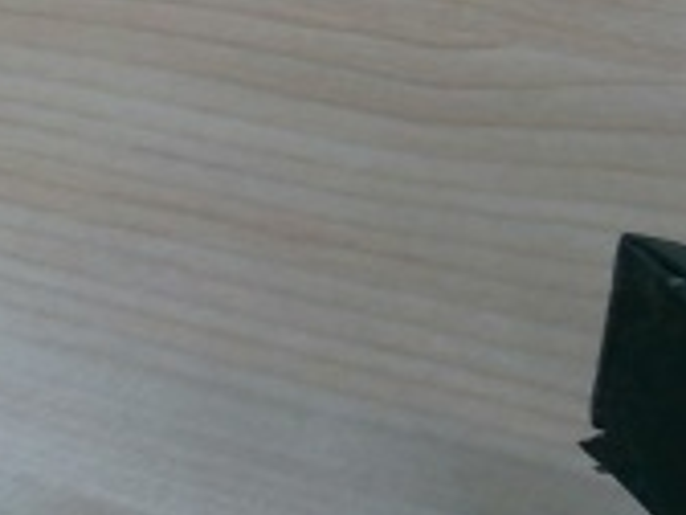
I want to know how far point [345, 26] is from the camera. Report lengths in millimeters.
174 millimeters.
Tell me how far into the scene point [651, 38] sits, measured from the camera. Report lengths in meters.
0.174 meters.
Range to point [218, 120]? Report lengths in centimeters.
16.1 centimeters.
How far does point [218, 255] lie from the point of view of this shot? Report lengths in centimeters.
14.6 centimeters.
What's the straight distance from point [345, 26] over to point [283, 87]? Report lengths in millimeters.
20 millimeters.
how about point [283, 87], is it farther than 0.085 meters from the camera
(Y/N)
Y.
